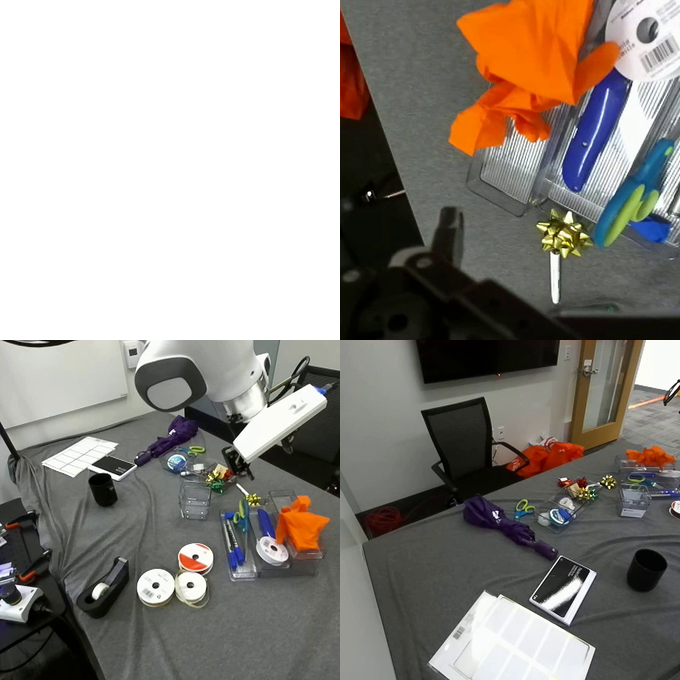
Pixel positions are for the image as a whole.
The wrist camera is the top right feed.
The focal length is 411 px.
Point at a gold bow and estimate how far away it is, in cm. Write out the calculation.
Position in the image: (562, 234)
Edge pixels: (548, 219), (578, 256)
Span in the image = sqrt((578 - 548)^2 + (256 - 219)^2) = 48 px
Actual span: about 6.1 cm
Depth = focal length * actual span / span in the image = 411 * 6.1 / 48 = 52.2 cm
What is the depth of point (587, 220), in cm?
47.6
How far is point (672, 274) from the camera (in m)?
0.462
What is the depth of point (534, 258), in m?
0.558
